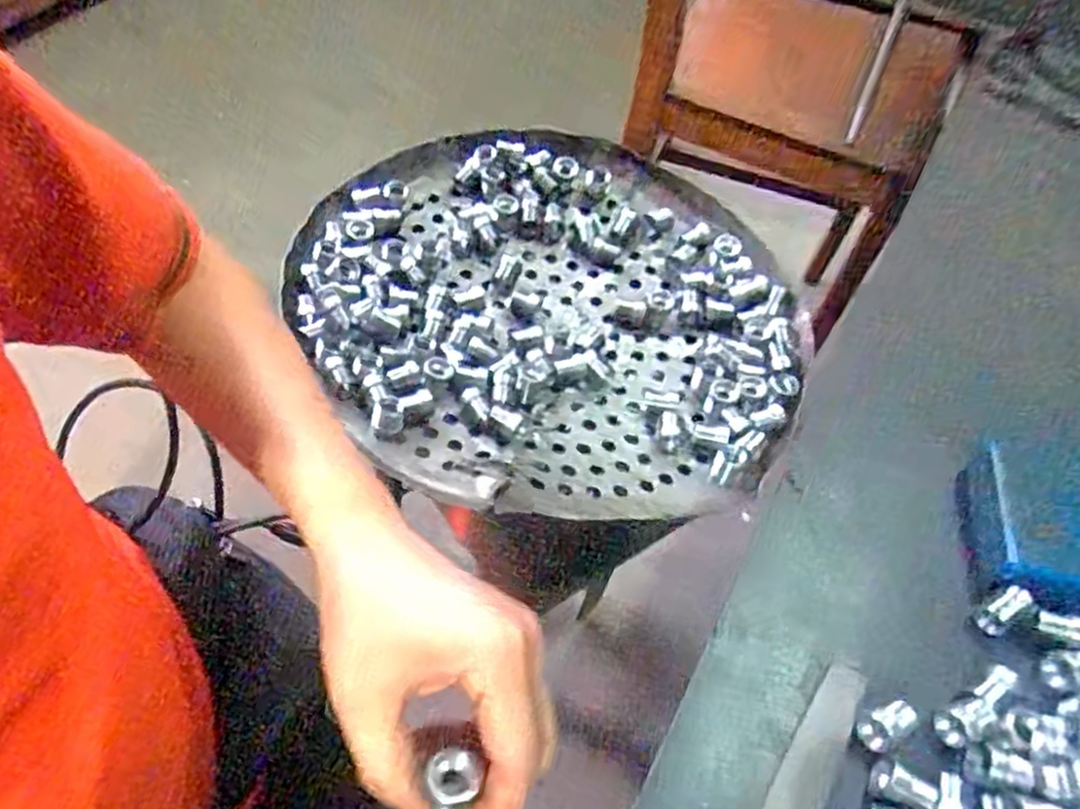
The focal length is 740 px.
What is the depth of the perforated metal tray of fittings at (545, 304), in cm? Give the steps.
Endpoints: (286, 323), (810, 323)
Real size ≈ 39.9 cm
Apparent size = 810 - 286 = 524 px
Distance from the camera = focal length * real size / apparent size = 740 * 39.9 / 524 = 56.3 cm
